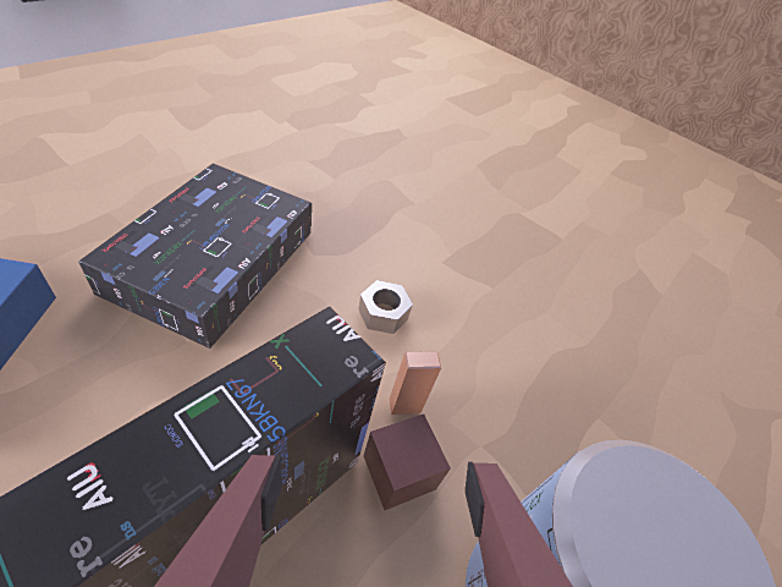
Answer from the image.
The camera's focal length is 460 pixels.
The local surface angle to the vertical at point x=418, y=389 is 0°.
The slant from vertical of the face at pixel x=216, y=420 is 90°.
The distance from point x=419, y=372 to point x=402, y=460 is 4.5 cm.
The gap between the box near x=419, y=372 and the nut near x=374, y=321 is 5.1 cm.
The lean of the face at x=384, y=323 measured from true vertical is 1°.
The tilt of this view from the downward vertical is 43°.
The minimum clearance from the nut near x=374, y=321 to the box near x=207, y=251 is 6.8 cm.
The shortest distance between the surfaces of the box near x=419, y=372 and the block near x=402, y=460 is 1.5 cm.
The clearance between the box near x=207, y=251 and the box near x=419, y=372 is 11.6 cm.
